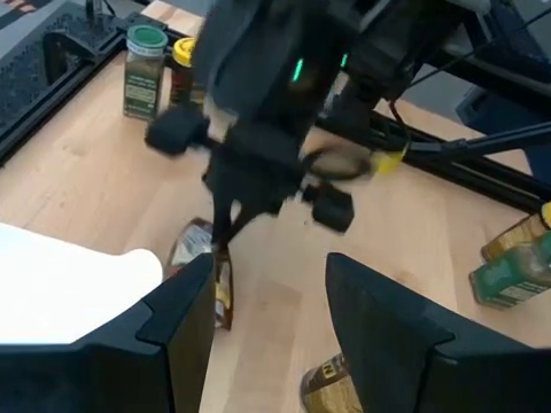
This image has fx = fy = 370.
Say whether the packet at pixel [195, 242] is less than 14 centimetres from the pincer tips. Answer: no
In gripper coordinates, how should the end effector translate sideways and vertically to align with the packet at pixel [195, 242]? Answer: 4.9 centimetres to the left, 9.9 centimetres down
